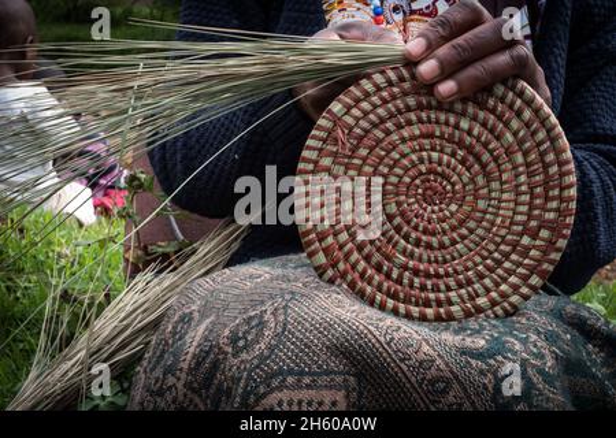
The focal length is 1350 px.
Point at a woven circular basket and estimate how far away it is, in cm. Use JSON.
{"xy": [435, 196], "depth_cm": 90.9}
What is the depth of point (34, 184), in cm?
92.4
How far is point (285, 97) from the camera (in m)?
1.015
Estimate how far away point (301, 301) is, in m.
0.879
